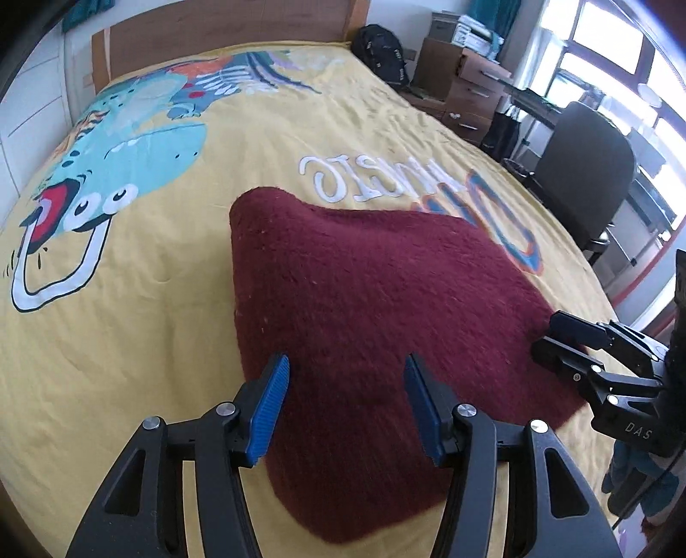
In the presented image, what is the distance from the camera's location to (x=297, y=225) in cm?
17.4

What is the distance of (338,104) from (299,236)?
0.601 metres

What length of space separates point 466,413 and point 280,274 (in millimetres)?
120

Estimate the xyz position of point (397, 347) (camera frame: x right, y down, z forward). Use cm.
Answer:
(2.8, 3.2, 13.7)

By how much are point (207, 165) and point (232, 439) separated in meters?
0.382

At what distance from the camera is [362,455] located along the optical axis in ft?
0.343

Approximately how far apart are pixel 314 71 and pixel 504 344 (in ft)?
3.571

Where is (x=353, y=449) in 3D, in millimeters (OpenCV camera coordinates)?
(4, 76, 106)

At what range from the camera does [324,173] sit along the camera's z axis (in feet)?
1.121

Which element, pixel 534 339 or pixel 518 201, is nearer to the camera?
pixel 534 339

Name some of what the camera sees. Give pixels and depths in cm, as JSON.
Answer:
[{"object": "yellow bedspread", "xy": [142, 327], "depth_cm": 17.9}, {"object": "dark red knitted garment", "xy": [377, 300], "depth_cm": 15.3}]

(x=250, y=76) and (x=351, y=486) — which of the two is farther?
(x=250, y=76)

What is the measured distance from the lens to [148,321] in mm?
183

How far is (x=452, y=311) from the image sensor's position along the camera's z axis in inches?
6.28

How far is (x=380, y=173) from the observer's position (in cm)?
36.6

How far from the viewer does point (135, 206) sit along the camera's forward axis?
0.837ft

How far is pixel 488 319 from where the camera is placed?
0.163 meters

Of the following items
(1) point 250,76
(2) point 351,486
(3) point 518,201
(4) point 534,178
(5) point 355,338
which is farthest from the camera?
(4) point 534,178
